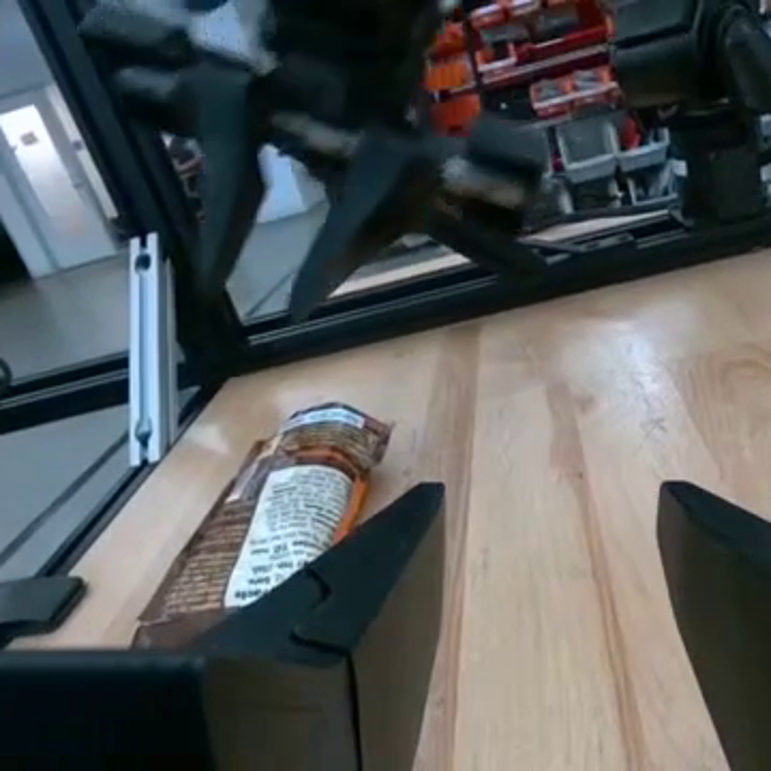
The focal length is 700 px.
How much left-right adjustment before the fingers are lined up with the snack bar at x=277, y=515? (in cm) Left by 8.9 centimetres
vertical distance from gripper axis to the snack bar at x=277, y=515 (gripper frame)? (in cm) Down by 8.0 centimetres
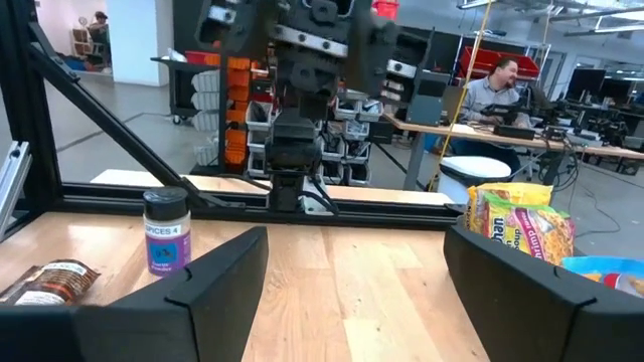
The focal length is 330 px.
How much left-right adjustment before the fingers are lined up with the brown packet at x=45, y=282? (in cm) Left by 28.7 centimetres
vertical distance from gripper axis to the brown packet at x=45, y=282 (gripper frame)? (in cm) Down by 14.9 centimetres
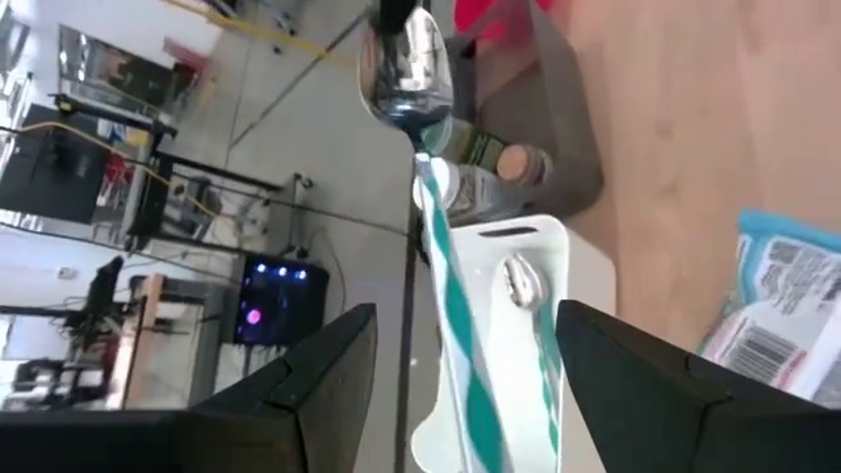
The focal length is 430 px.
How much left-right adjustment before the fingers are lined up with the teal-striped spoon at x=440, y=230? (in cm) Left by 0.5 centimetres
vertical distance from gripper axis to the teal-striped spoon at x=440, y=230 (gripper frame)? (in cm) Up by 0.9 centimetres
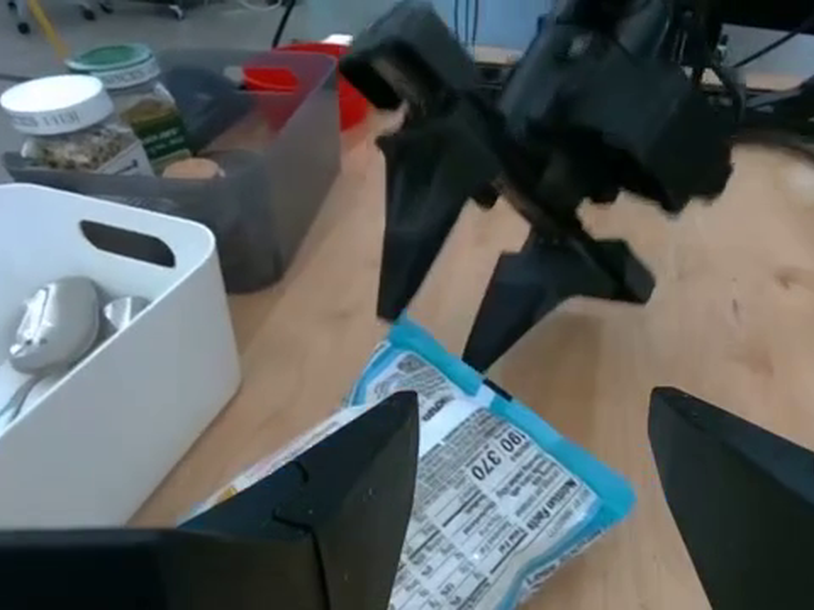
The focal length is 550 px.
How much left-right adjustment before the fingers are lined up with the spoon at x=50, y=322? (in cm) Left by 22.4 centimetres
